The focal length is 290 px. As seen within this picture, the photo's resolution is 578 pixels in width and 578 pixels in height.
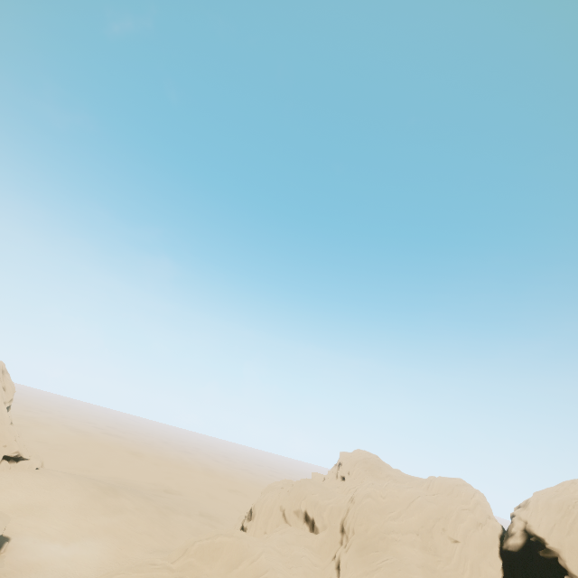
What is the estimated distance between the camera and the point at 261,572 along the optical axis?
104 feet

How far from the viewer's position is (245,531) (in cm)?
5072

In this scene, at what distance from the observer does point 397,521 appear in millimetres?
41375

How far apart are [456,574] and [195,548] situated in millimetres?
33588

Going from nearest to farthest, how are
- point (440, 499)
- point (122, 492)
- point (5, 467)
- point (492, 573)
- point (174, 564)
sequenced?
1. point (174, 564)
2. point (492, 573)
3. point (440, 499)
4. point (5, 467)
5. point (122, 492)

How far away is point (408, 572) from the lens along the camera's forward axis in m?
34.5

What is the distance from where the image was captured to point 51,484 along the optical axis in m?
55.9

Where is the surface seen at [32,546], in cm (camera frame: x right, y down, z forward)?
(-3707, 3733, 4184)

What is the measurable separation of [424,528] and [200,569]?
30576mm

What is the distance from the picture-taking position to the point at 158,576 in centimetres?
2933

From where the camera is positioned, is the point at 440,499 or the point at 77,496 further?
the point at 77,496

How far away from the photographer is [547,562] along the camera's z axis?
111 feet

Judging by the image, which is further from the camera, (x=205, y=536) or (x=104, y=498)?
(x=104, y=498)

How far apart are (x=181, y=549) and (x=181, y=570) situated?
6.11 feet

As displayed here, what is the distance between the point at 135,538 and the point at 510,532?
201ft

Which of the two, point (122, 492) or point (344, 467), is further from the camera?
point (122, 492)

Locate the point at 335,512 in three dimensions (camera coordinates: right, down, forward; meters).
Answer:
(7.19, 34.56, 44.69)

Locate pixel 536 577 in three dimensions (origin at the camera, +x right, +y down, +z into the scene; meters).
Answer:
(30.02, 35.07, 35.12)

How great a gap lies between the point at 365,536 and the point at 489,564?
53.4 ft

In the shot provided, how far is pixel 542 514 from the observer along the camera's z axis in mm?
37000

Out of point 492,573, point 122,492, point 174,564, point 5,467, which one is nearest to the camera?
point 174,564

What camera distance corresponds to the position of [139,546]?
171ft

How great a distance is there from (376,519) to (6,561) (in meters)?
50.2
